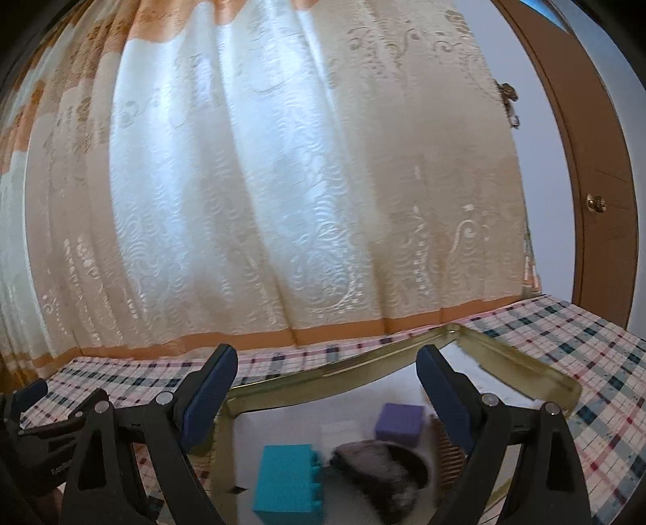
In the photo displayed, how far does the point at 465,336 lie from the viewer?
0.880ft

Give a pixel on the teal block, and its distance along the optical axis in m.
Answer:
[288, 484], 0.120 m

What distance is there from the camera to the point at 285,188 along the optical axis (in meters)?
0.330

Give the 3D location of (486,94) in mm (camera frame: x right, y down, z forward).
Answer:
(280, -318, 271)

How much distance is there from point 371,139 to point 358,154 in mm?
31

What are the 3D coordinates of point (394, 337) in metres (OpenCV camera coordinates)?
(0.110, 0.095, 0.378)

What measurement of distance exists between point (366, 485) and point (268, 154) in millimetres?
383

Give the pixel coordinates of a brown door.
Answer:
[594, 169]

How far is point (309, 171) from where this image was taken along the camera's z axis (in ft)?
1.045

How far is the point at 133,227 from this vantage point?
0.322m

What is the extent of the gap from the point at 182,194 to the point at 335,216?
26.2 centimetres

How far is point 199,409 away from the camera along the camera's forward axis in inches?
2.61

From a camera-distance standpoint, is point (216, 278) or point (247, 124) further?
point (216, 278)

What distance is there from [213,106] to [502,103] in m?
0.496

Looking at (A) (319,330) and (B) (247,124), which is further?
(A) (319,330)

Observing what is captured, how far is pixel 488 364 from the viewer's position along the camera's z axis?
232 mm

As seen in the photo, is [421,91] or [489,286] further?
[489,286]

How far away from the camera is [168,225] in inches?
14.46

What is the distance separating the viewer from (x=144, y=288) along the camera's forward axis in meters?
0.354
